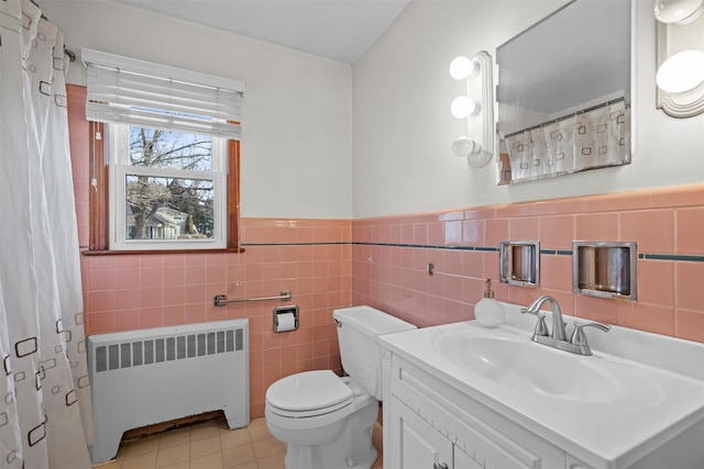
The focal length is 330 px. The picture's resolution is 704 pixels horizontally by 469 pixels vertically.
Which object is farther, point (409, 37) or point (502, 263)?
point (409, 37)

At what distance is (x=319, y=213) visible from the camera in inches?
89.4

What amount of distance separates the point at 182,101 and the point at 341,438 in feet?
6.64

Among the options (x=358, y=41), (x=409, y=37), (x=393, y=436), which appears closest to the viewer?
(x=393, y=436)

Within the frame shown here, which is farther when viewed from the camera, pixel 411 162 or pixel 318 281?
pixel 318 281

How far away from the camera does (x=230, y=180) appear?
205 centimetres

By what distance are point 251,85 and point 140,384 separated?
185 cm

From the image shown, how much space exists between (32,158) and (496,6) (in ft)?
6.28

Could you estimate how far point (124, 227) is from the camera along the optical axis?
1818mm

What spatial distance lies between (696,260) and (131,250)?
7.39ft

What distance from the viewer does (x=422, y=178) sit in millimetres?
1650

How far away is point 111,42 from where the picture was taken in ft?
5.72

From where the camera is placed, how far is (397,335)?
111cm

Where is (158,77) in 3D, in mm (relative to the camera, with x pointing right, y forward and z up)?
(-1084, 1838, 884)

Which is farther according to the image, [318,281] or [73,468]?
[318,281]

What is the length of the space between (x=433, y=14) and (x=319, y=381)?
1899 millimetres

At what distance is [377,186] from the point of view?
80.9 inches

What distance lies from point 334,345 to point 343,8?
2081 millimetres

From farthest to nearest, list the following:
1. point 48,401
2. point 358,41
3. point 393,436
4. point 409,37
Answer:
point 358,41
point 409,37
point 48,401
point 393,436

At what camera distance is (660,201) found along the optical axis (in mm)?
820

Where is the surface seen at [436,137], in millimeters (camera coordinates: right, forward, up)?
(402, 1563, 463)

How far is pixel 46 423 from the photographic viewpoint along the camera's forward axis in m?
1.39

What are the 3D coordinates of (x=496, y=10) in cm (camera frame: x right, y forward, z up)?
(56, 126, 86)
